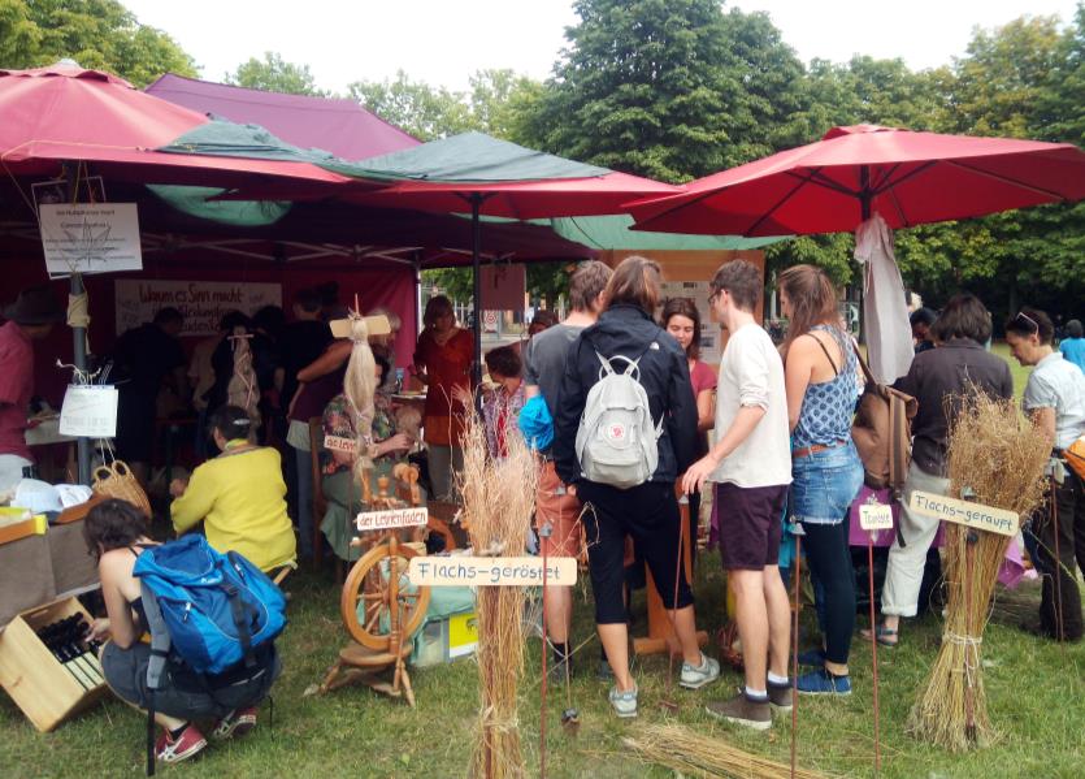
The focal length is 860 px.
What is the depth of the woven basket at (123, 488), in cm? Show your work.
Edges: (92, 477), (149, 500)
Physical size ≈ 27.4 cm
Size in pixels = √((149 - 92)² + (500 - 477)²) = 61 px
Depth = focal length · physical size / size in pixels = 860 · 27.4 / 61 = 386.3 cm
